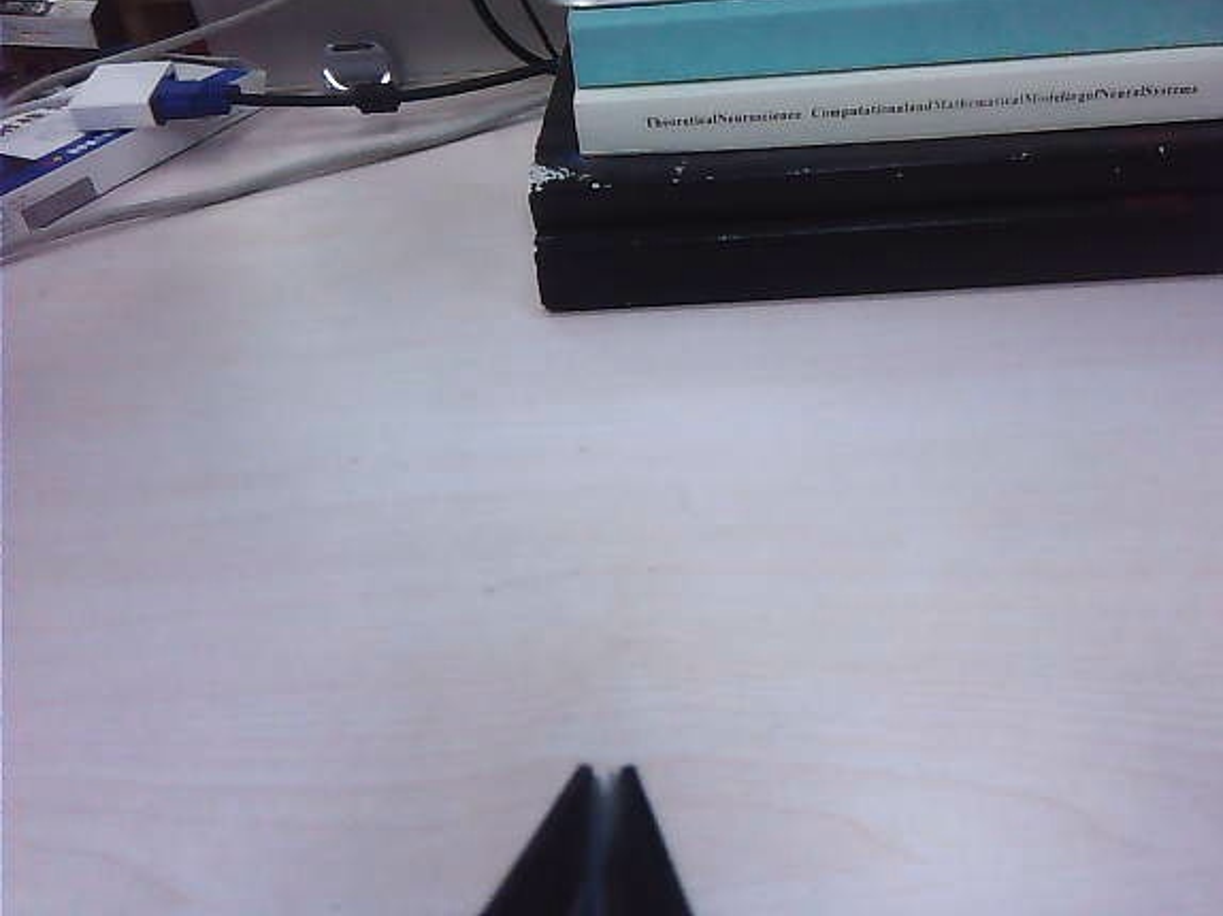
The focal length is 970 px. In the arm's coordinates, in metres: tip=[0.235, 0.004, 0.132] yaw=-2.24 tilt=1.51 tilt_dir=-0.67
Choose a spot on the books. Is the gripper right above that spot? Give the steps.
Books: pixel (915, 150)
Spot straight below the gripper: below the picture
Gap right in the picture ~ 0.082 m
Gap up in the picture ~ 0.296 m
Picture right, in the arm's axes = (cos(yaw), sin(yaw)) = (cos(-2.24), sin(-2.24)) = (-0.620, -0.784)
Picture up, in the arm's axes = (-sin(yaw), cos(yaw)) = (0.784, -0.620)
Move = gap right * picture right + gap up * picture up = 0.082 * (-0.620, -0.784) + 0.296 * (0.784, -0.620) = (0.181, -0.248) m
Target = tip + move = (0.235, 0.004) + (0.181, -0.248) = (0.416, -0.244) m
Distance to move = sqrt(0.181**2 + (-0.248)**2) = 0.307 m
Lined up (within 0.02 m)? 0.307 >= 0.02, so no
